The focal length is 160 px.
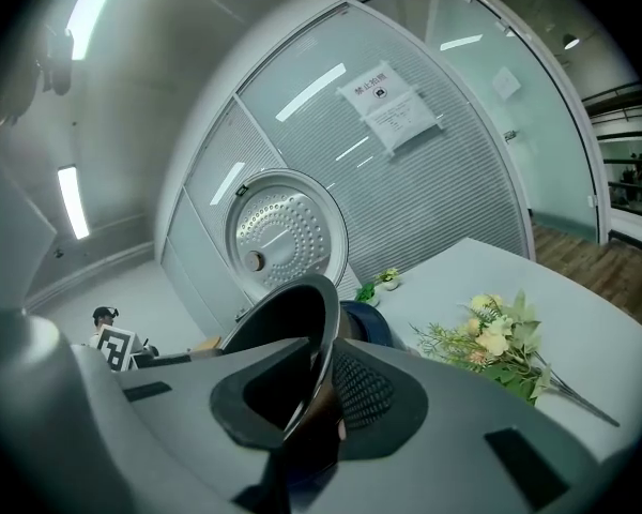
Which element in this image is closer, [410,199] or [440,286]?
[440,286]

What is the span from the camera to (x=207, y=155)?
114.2cm

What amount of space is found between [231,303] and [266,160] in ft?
5.14

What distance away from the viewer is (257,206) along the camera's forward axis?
29.1 cm

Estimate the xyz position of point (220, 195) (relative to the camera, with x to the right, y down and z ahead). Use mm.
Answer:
(-864, -537, 1216)

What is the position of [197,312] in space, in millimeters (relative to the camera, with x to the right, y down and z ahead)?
(-2120, 943, 2278)

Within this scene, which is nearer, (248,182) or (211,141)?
(248,182)

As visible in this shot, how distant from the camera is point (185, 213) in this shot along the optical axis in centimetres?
151.1

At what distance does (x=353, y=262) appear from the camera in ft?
3.30

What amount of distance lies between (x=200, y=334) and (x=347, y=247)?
3.60 meters

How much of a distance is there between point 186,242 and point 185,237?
70mm

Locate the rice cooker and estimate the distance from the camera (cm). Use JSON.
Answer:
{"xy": [366, 318], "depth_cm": 15.7}

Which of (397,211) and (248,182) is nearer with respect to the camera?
(248,182)

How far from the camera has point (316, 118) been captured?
0.77 metres

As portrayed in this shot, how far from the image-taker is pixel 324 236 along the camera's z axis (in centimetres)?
26.6

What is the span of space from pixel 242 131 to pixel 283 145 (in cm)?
41.0

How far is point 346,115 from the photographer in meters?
0.71

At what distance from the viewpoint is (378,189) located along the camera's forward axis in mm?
810
